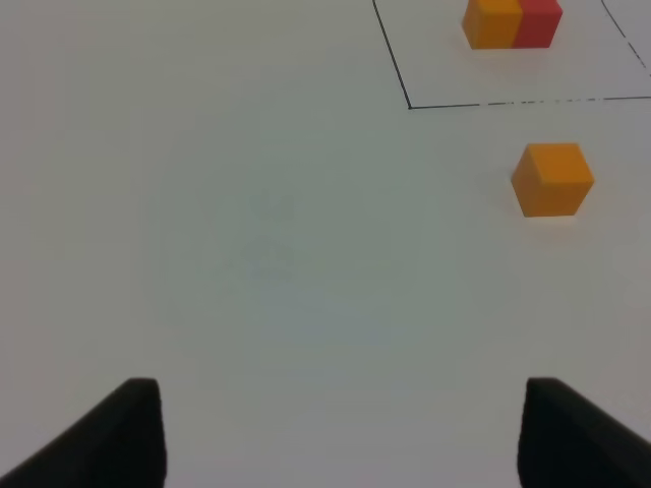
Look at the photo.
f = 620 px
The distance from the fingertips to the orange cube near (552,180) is 37.6 centimetres.
